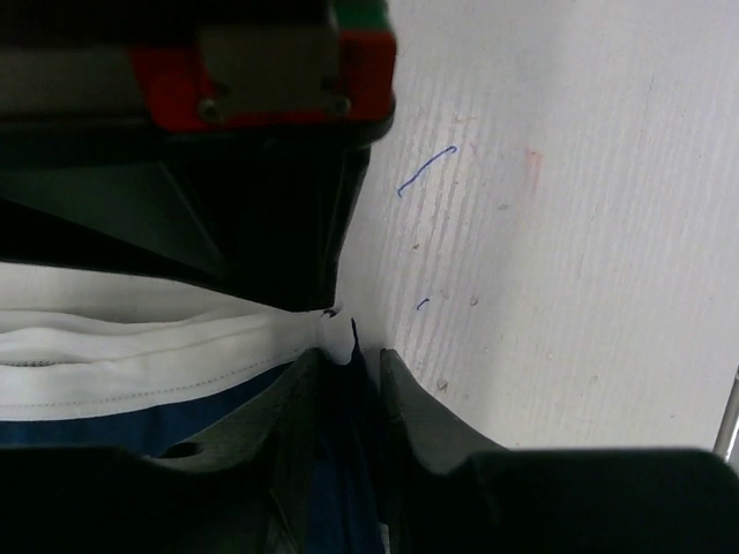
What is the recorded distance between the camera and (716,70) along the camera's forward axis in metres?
0.151

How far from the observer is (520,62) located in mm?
144

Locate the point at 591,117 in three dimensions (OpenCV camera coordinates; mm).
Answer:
(72, -55, 149)

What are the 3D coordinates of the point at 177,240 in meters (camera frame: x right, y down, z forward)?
(-0.037, -0.007, 0.083)

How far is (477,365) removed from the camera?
0.160m

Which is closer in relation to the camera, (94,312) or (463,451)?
(463,451)

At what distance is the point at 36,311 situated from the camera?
140mm

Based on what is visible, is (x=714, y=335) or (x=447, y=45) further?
(x=714, y=335)

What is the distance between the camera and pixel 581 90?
147 mm

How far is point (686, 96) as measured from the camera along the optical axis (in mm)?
152

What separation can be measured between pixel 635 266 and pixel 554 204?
1.53 inches

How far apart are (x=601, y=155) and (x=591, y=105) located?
17mm

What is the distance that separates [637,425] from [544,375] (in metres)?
0.045

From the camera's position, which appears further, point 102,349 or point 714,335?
point 714,335

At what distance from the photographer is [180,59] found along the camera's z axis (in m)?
0.031

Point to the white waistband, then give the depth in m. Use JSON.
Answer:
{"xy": [139, 346], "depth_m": 0.137}

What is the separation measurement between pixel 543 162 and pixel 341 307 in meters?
0.083

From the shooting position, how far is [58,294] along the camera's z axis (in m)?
0.140
